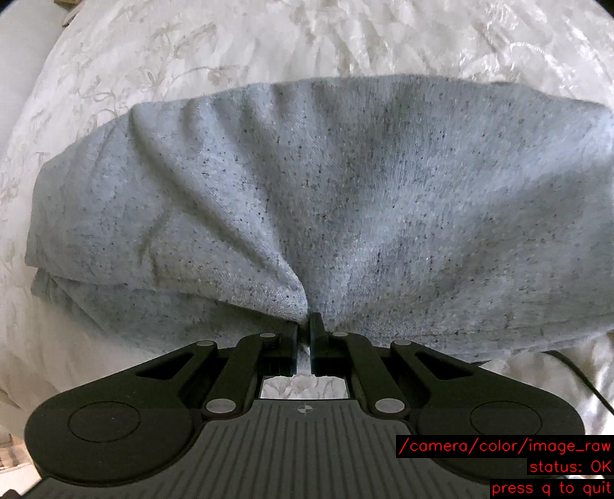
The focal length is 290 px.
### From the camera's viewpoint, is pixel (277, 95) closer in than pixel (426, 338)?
No.

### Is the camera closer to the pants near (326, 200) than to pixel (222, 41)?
Yes.

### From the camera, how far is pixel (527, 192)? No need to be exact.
From where the picture was taken, pixel (527, 192) is about 0.13 m away.

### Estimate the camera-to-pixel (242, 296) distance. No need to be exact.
Relative to the camera, pixel (242, 296) sits at a depth of 0.15 m.

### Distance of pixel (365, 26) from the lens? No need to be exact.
In this image, the depth of pixel (365, 26) is roughly 0.18 m.

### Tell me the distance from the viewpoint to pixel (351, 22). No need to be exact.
From where the picture was taken, pixel (351, 22) is about 0.18 m away.

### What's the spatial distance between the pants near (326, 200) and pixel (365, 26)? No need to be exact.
distance from the pants near (326, 200) to pixel (365, 26) is roughly 0.18 m

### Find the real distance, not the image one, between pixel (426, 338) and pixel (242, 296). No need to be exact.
The direct distance between pixel (426, 338) and pixel (242, 296) works out to 0.10 m.

